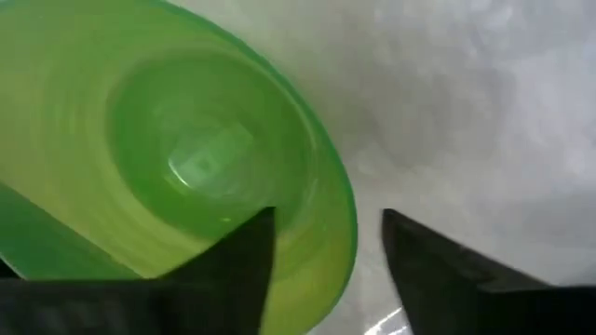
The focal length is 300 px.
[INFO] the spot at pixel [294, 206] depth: 12.1 centimeters
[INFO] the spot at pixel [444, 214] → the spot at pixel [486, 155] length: 3.1 centimeters
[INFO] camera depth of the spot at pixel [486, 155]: 11.2 centimeters
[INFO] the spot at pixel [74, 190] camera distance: 11.3 centimeters
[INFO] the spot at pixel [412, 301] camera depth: 8.2 centimeters
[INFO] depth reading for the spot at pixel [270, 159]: 11.4 centimeters
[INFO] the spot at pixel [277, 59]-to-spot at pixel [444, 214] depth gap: 2.8 centimeters
